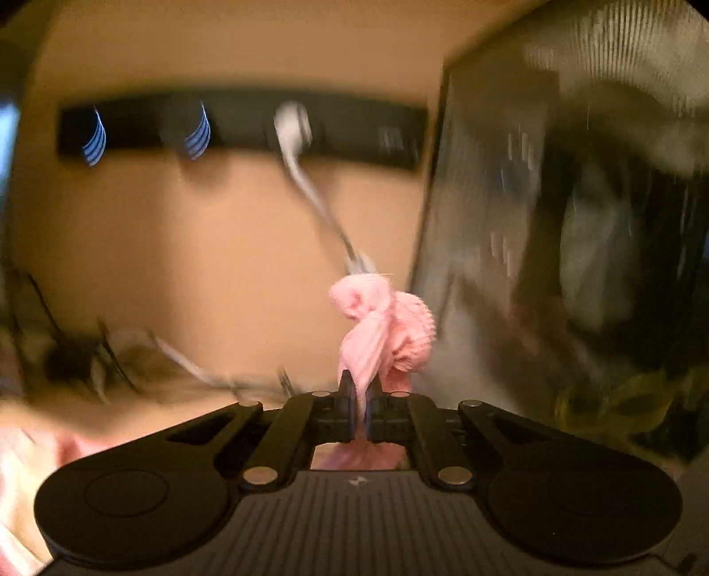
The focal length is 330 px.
The surface at (394, 433) or the surface at (200, 78): which one is farther away from the camera? Answer: surface at (200, 78)
Who's closer to the camera, the surface at (196, 266) or the surface at (347, 71)? Answer: surface at (347, 71)
How far is the surface at (381, 270) away from the surface at (347, 71) in millimetres? Number only. Answer: 226
Guess how far the surface at (460, 461) is from the lens. I need it in millimetres. Number only. Answer: 59
Quick one: depth of the surface at (329, 558) in millimetres? Number only. Answer: 39
Quick sanity check: the surface at (381, 270) more than 200 millimeters out from the camera? Answer: Yes.
what is distance between the surface at (196, 266) and the surface at (460, 461)
I need it in millimetres. Number only. Answer: 374
